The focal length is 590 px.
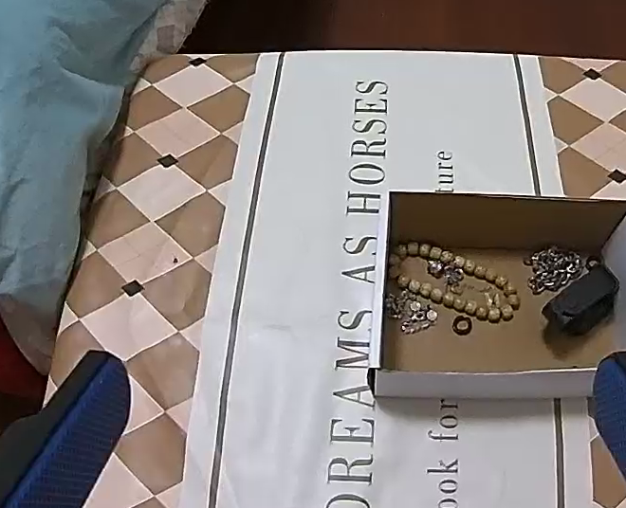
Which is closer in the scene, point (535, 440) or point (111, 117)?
point (535, 440)

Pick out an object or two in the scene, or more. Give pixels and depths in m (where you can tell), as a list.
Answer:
- checked cloth (257, 491): 0.358 m
- black case (580, 296): 0.342 m
- tan bead necklace (452, 283)

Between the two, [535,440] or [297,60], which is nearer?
[535,440]

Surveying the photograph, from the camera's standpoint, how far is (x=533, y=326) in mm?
391

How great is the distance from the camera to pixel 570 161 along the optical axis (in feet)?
1.49

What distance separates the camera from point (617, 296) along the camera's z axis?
0.38 m

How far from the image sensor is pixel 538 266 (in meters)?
0.41

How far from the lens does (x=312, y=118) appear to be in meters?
0.50

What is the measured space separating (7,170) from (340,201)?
0.842 feet

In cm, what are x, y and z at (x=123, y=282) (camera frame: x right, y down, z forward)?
(-14.6, 2.4, 43.5)

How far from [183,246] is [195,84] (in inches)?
6.86

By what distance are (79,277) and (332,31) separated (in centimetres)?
92.8

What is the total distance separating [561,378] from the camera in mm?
318

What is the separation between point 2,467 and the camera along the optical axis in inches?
3.08

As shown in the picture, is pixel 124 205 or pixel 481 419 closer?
pixel 481 419

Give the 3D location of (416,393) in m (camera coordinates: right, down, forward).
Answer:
(0.066, 0.091, 0.366)

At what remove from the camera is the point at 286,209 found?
0.46 meters

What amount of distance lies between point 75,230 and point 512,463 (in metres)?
0.37
